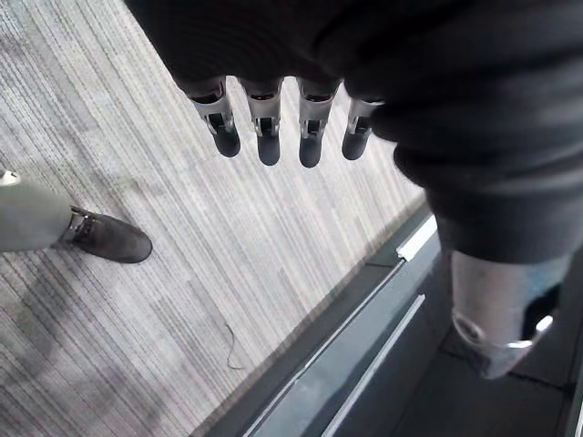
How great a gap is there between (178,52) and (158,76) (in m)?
0.53

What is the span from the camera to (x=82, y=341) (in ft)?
1.45

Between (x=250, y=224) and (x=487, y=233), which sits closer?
(x=487, y=233)

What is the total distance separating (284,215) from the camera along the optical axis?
2.145 feet

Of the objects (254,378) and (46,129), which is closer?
(46,129)

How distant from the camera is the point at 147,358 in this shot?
489 mm

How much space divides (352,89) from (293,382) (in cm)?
57.4

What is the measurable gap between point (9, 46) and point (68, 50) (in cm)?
7.5

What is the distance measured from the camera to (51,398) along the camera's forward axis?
1.372ft

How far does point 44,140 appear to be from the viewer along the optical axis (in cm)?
42.1

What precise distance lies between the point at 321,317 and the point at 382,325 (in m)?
0.15

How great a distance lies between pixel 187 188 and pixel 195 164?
0.165ft

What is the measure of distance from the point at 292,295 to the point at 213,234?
23.8 cm

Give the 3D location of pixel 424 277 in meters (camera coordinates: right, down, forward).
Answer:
(0.337, 0.137, 0.757)

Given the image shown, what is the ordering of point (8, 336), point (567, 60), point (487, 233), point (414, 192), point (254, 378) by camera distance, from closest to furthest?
point (567, 60)
point (487, 233)
point (8, 336)
point (254, 378)
point (414, 192)

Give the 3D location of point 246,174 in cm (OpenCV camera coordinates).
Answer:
(-11.8, -11.5, 60.3)

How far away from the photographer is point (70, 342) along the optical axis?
1.423 ft

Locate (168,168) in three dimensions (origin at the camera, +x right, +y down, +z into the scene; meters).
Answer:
(-0.247, -0.108, 0.517)

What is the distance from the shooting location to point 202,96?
116 mm

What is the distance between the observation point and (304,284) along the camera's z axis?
0.68m

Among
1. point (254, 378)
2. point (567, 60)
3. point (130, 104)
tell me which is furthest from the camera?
point (254, 378)

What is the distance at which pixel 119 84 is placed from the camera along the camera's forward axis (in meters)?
0.48

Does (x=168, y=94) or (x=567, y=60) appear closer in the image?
(x=567, y=60)
